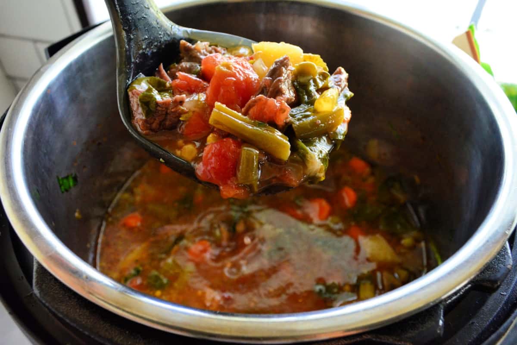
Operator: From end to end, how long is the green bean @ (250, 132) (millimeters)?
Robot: 36 millimeters.
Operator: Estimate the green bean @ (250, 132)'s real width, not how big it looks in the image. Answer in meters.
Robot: 0.009 meters.
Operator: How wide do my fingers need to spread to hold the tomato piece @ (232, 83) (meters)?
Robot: 0.020 meters.
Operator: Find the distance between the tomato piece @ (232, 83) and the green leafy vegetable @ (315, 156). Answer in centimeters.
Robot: 4.7 centimeters.
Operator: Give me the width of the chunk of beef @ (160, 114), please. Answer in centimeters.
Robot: 2.0 centimeters.
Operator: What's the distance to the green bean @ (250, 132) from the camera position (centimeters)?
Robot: 26.2 centimeters.
